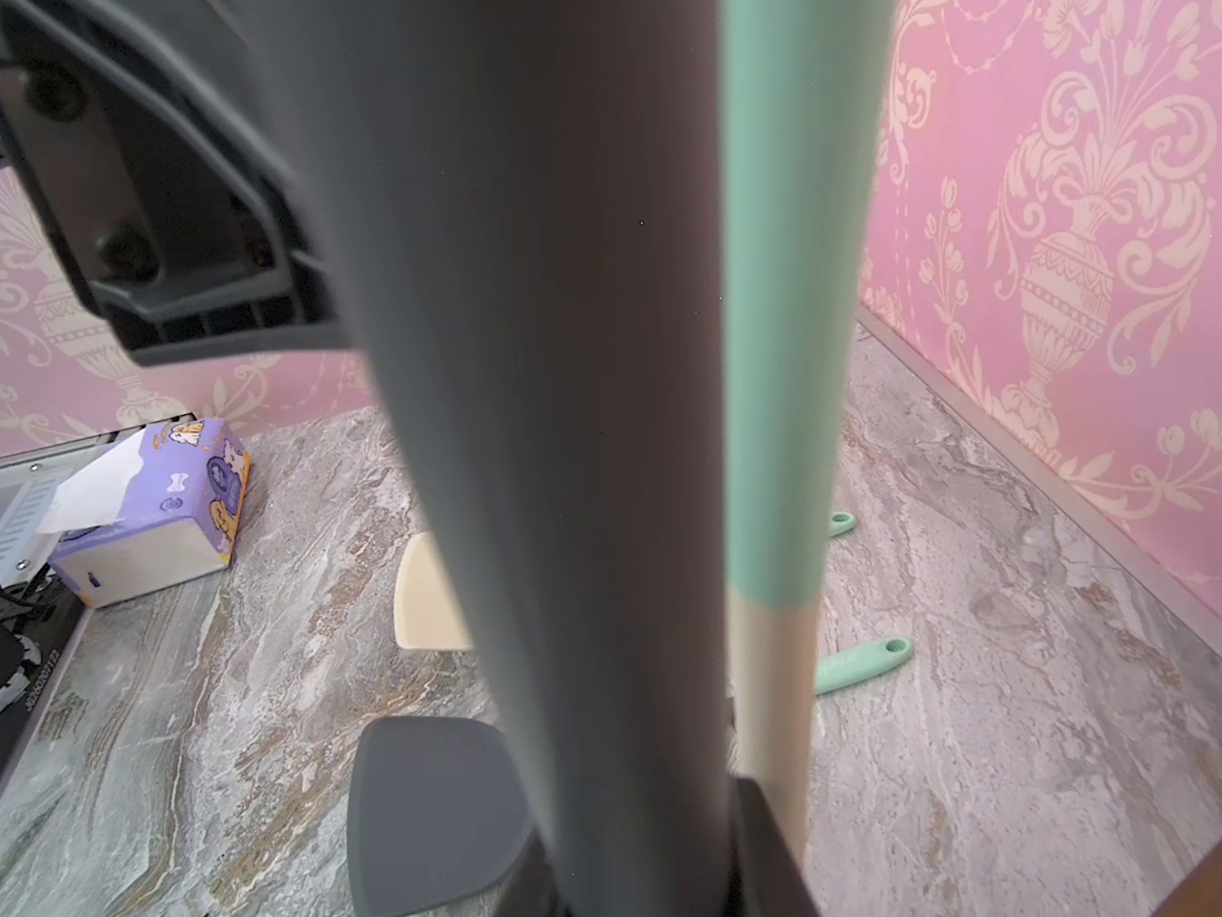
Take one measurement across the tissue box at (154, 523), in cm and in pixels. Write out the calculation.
Actual span ≈ 12.1 cm
Edge pixels: (126, 439), (174, 583)
Span in the image = √((174 − 126)² + (583 − 439)²) = 152 px
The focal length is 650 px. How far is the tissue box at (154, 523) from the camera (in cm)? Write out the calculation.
Distance from the camera = focal length × actual span / span in the image = 650 × 12.1 / 152 = 51.7 cm
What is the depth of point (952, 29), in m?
0.520
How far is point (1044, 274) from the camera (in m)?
0.485
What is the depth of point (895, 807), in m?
0.334
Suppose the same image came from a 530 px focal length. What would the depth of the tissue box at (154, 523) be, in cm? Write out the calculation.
Distance from the camera = focal length × actual span / span in the image = 530 × 12.1 / 152 = 42.2 cm
